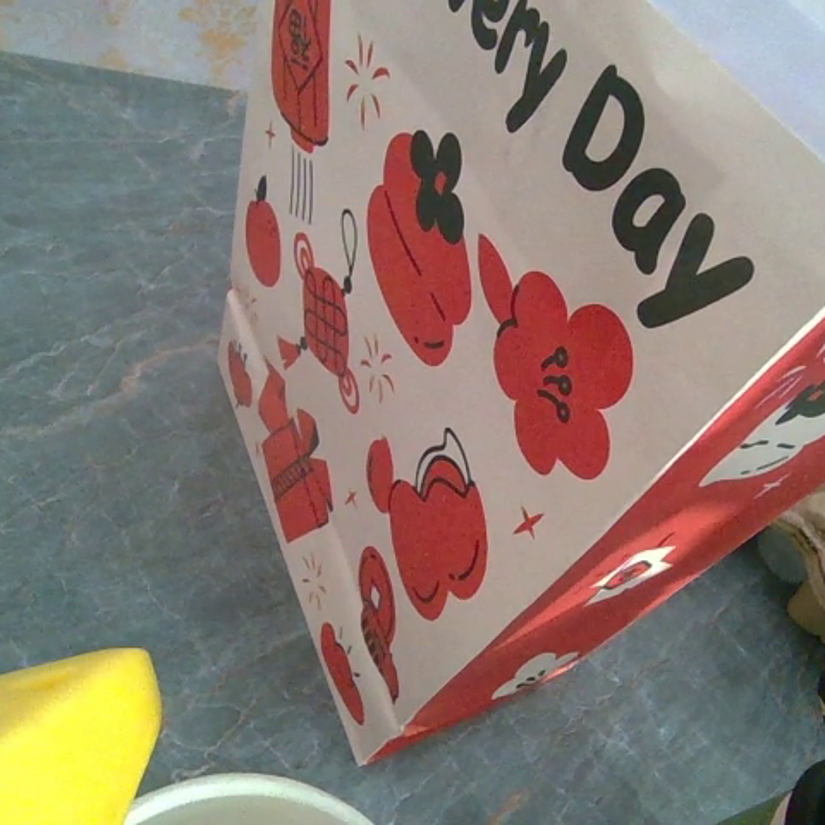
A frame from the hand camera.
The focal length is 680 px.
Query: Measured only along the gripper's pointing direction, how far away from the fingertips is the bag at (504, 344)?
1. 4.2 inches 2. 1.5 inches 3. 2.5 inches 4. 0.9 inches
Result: 3. 2.5 inches
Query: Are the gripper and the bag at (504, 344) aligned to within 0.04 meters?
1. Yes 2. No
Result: 1. Yes
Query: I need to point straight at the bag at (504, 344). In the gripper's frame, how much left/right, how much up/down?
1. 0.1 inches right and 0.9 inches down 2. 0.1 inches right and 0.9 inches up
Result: 2. 0.1 inches right and 0.9 inches up
